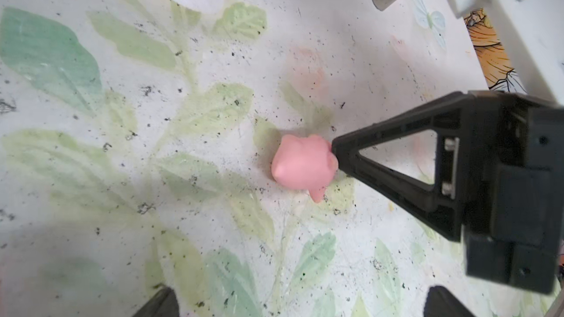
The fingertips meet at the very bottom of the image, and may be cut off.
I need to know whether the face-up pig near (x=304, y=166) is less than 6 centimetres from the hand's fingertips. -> No
